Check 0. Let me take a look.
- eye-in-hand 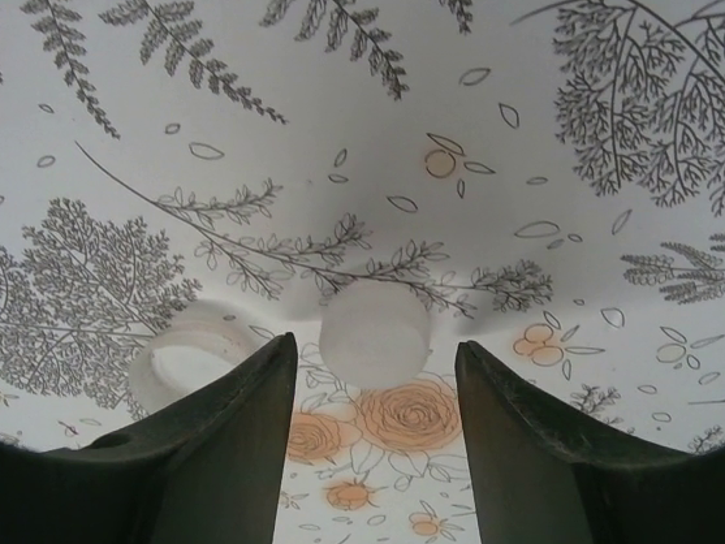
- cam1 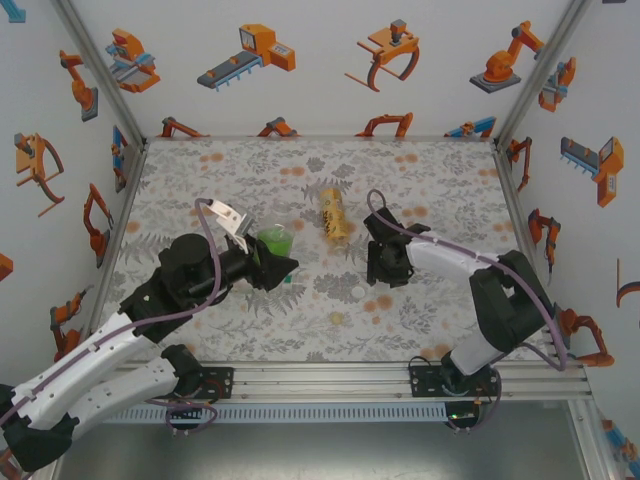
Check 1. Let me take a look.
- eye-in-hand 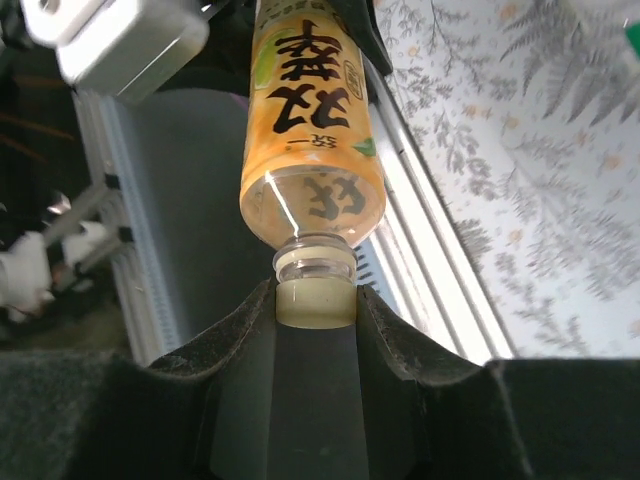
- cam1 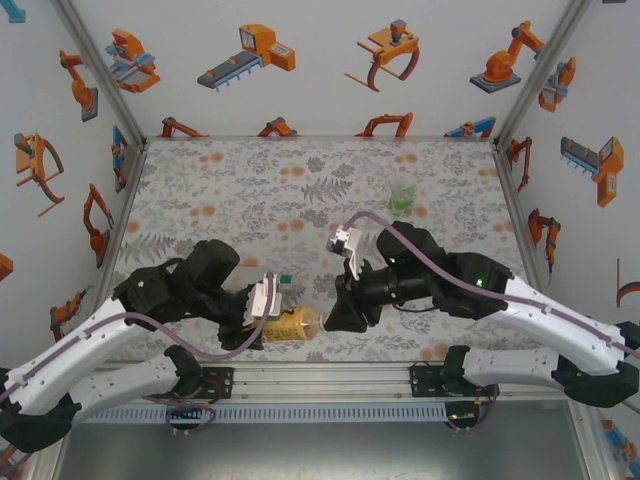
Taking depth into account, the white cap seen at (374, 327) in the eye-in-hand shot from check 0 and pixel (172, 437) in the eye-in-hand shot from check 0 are 7.2 centimeters apart.
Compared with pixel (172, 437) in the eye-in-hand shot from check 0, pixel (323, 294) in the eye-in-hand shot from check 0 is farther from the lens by 7.7 centimeters.
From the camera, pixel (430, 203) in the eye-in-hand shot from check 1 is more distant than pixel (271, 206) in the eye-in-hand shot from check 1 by 26.1 centimeters.
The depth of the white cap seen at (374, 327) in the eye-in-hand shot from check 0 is 14.0 centimeters.
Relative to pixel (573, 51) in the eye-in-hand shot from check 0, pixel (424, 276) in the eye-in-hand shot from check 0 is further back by 3.6 centimeters.
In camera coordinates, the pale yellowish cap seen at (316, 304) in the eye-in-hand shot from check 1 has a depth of 13.6 centimeters.
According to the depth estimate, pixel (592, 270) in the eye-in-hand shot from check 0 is 13.9 centimeters from the camera.
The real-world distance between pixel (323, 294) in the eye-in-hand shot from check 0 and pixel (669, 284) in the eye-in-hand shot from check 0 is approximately 9.8 centimeters.
